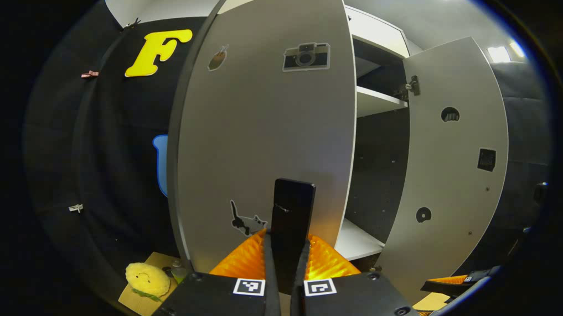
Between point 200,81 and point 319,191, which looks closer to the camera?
point 319,191

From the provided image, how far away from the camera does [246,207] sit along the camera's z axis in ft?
0.608

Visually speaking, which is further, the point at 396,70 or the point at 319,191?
the point at 396,70

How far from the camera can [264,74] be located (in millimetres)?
173

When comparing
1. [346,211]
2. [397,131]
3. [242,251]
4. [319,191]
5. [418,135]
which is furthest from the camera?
[346,211]

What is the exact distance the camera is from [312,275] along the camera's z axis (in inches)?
2.88

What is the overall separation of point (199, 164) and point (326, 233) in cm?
18.3

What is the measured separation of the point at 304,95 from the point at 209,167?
0.150m

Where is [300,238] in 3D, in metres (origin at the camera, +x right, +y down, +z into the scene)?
(0.014, 0.067, 0.117)

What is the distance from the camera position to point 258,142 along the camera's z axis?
176mm

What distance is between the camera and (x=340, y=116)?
0.141 meters

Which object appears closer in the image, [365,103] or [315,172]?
[315,172]

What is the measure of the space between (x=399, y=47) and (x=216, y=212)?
59.3 cm

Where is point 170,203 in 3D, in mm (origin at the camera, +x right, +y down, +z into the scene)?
(-189, 89, 250)

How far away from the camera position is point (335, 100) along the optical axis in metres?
0.142

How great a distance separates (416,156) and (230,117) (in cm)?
39.5

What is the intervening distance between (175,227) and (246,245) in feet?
0.763

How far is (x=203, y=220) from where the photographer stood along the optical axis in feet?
0.741

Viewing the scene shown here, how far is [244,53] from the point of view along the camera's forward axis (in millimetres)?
185

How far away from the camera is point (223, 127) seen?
0.199m

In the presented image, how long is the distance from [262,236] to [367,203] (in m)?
0.502

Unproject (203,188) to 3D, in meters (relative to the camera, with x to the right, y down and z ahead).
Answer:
(-0.105, 0.048, 0.220)

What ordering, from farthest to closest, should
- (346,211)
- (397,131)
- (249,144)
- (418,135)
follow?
(346,211), (397,131), (418,135), (249,144)
